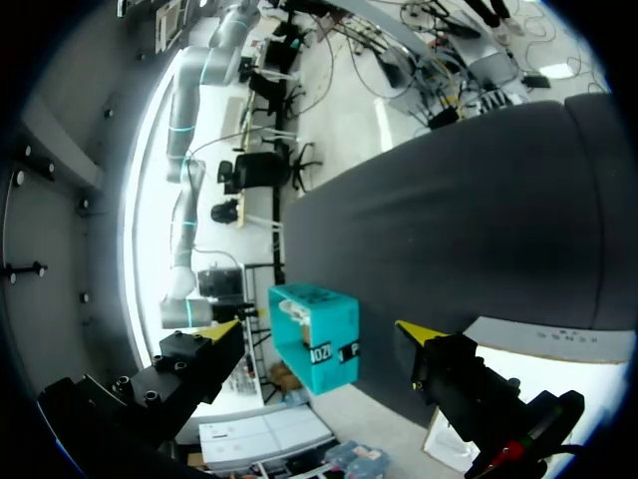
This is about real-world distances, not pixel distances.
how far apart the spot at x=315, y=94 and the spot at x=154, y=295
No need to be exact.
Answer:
3.8 m
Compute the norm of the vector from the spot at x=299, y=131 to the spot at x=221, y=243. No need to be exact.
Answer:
2.1 m
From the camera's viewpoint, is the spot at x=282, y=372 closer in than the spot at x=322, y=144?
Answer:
no
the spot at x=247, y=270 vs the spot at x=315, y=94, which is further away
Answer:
the spot at x=247, y=270
